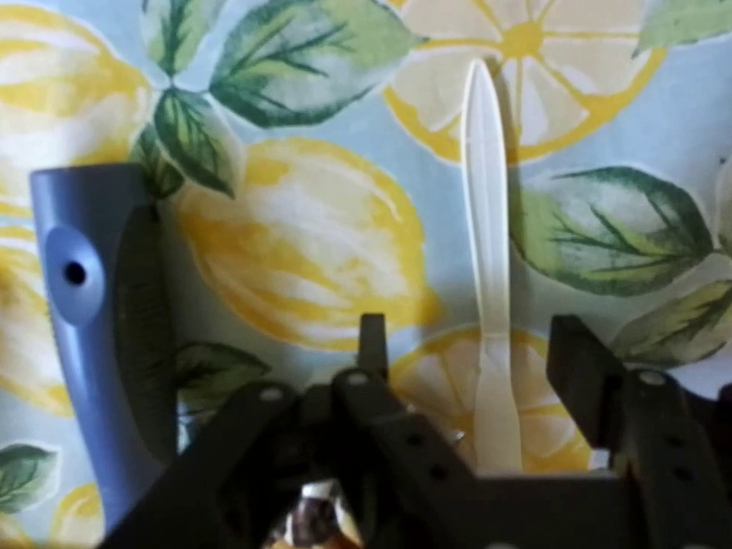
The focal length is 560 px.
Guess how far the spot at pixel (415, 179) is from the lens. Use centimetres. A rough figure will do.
16 centimetres
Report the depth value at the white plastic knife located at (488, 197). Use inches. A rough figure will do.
6 inches
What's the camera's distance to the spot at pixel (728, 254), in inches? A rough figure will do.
6 inches
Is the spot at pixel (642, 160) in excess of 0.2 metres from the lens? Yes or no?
no
